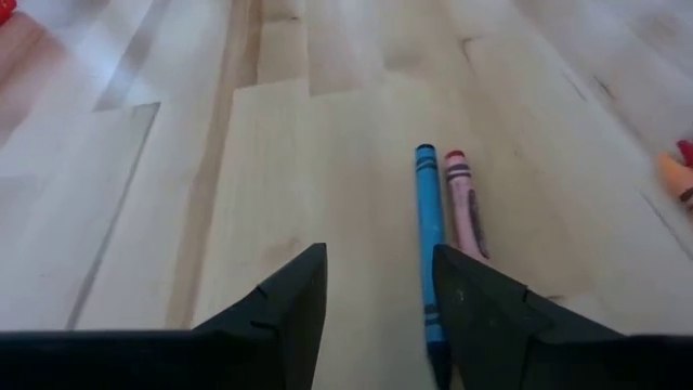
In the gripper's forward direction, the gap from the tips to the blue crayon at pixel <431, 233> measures 0.013 meters.
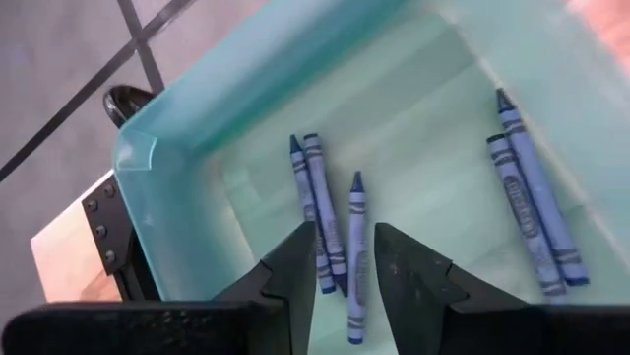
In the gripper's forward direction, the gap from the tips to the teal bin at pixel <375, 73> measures 0.092 meters.
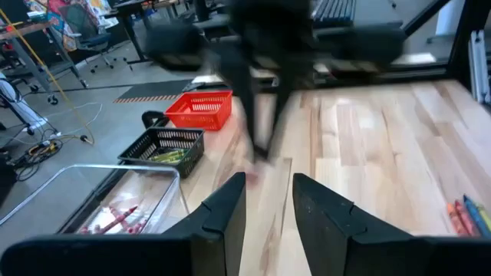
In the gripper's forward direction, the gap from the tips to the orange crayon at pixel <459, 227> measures 0.157 meters.
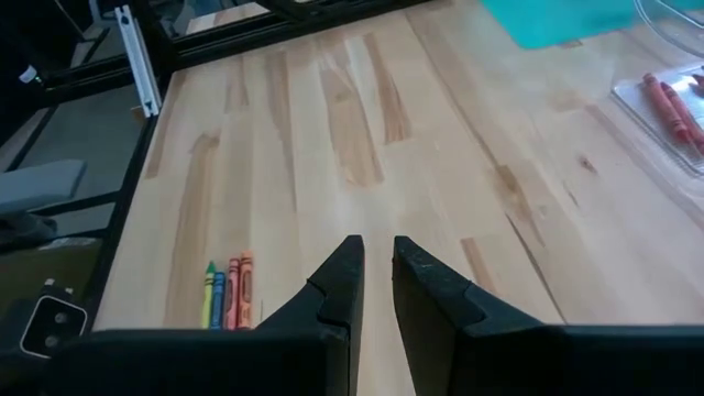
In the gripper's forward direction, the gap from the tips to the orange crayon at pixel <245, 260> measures 0.175 meters.
